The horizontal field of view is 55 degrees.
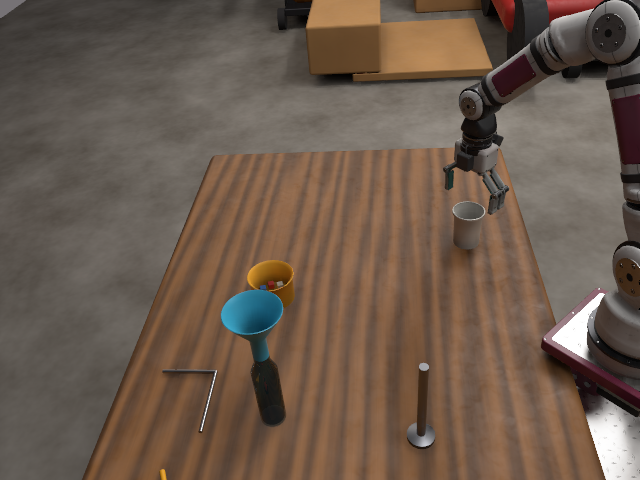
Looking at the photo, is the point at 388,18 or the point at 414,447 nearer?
the point at 414,447

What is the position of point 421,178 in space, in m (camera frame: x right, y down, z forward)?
(0.288, -0.174, 1.728)

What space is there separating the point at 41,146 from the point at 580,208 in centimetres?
321.3

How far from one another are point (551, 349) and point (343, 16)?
3445 mm

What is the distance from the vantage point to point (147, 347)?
1.30 metres

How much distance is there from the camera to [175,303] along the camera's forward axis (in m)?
1.40

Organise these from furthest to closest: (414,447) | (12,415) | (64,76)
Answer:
(64,76), (12,415), (414,447)

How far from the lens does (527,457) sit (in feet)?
3.39

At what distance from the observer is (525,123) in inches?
143.55

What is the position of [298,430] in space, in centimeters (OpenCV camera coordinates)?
(-3.9, 34.7, 111.0)

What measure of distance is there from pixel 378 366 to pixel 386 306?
0.17 meters

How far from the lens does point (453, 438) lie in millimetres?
1073

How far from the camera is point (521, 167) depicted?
327.6cm

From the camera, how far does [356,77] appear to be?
13.848ft

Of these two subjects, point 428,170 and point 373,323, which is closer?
point 373,323

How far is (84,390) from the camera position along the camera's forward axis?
2308 mm

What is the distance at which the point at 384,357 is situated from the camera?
122.8cm

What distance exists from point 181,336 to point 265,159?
2.411 ft

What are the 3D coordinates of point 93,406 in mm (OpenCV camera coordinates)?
(-834, 613, 2246)

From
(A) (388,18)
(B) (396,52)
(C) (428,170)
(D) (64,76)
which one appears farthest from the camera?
(A) (388,18)

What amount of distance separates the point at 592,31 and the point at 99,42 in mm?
5192

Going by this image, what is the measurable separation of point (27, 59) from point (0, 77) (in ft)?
1.20

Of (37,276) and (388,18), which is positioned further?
(388,18)
